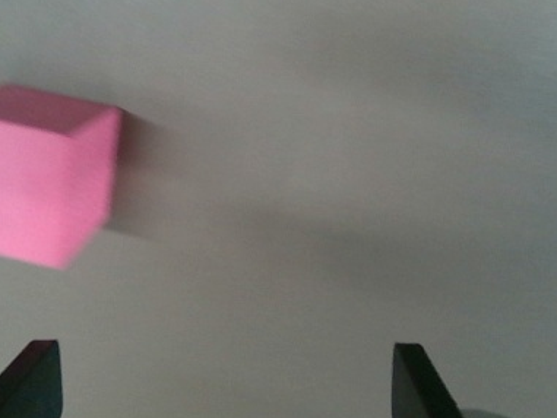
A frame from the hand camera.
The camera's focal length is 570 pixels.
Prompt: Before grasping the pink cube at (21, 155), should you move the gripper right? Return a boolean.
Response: False

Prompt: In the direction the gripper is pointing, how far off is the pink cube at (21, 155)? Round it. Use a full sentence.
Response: The approach-axis offset between the TCP and the pink cube at (21, 155) is 0.07 m.

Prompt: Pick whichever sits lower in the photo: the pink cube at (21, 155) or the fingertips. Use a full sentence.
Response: The fingertips are lower in the photo.

